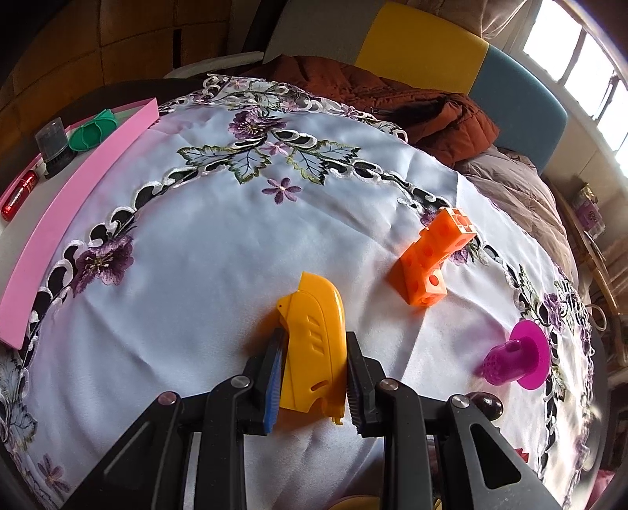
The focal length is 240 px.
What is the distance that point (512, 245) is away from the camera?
0.225 meters

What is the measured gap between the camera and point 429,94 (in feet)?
1.393

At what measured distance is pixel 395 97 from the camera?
1.386ft

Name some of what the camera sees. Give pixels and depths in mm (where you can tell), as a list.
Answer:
- yellow shell (314, 349): 101 mm
- rust-brown quilted jacket (412, 106): 421 mm
- bright window (581, 43)
- embroidered cloth (196, 255): 131 mm

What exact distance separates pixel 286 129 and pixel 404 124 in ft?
1.111

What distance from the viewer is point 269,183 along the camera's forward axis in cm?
17.3

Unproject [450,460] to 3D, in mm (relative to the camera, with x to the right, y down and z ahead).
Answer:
(43, 58, 49)

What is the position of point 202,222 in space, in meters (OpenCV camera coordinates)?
(-0.071, -0.034, 0.142)

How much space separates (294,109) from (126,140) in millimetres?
213

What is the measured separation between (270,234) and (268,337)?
0.066m

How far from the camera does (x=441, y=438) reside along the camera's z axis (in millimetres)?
61

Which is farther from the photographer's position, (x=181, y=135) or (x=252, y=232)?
(x=181, y=135)

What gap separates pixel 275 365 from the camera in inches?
3.51

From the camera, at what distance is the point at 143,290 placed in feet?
0.365

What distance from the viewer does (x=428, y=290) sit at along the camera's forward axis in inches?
5.40

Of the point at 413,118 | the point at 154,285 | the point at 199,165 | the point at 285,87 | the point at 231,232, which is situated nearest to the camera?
the point at 154,285

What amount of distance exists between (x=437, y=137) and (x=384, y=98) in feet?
0.498

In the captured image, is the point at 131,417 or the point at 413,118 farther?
the point at 413,118
